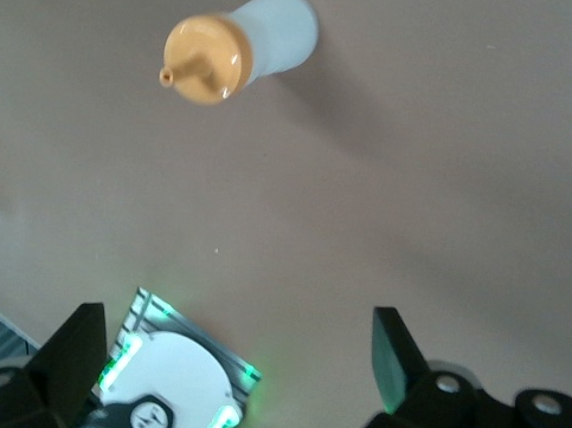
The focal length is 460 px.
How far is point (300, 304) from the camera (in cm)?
51.3
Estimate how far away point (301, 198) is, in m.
0.468
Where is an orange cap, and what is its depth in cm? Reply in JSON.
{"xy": [207, 50], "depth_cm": 27.4}
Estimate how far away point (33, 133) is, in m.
0.581
